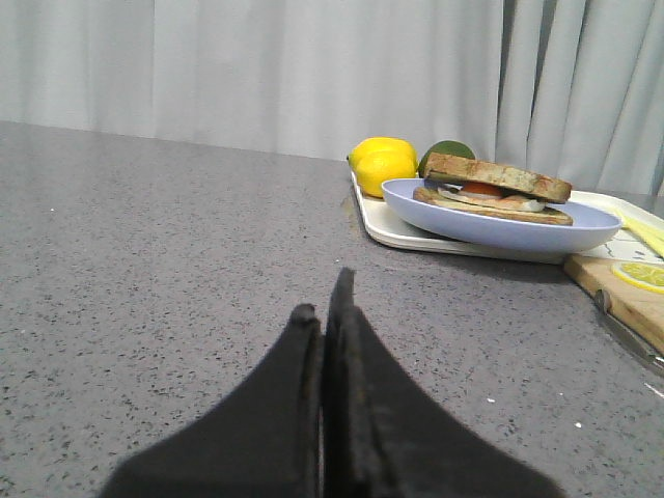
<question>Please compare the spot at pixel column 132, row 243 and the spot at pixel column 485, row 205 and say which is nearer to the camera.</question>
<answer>Should be the spot at pixel column 132, row 243.</answer>
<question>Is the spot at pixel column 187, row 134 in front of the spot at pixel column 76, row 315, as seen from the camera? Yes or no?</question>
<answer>no</answer>
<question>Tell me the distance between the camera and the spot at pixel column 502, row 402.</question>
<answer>Roughly 27.0 centimetres.</answer>
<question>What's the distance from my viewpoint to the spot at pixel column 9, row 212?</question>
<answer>I'd say 43.5 centimetres.</answer>
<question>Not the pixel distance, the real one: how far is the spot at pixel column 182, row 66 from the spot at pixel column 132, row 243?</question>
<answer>Estimated: 41.2 centimetres.</answer>
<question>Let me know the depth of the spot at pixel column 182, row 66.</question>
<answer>About 73.4 centimetres from the camera.</answer>
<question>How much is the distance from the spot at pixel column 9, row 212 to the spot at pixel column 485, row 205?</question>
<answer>42.3 centimetres or so.</answer>
